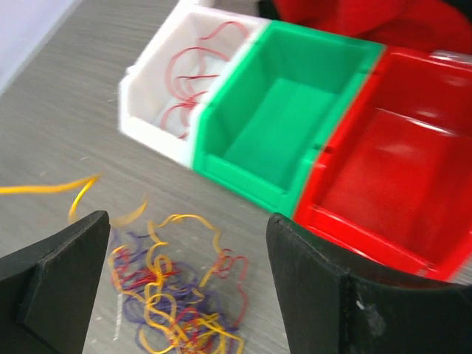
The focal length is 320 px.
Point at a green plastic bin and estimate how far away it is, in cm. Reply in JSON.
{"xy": [272, 114], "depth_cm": 38.6}
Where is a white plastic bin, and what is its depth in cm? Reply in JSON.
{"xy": [139, 110], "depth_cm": 41.1}
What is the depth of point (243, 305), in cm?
30.7
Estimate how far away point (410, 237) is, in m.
0.285
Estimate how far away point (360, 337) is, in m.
0.068
